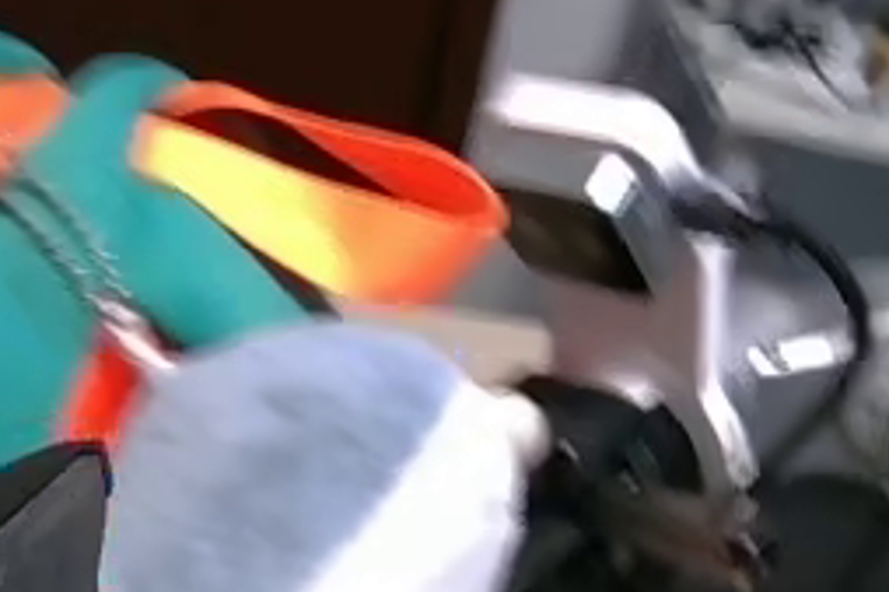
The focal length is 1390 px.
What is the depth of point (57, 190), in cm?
24.5
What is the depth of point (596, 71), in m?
2.567
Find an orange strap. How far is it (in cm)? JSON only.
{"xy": [393, 243], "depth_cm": 27.6}
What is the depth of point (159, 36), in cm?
260.2
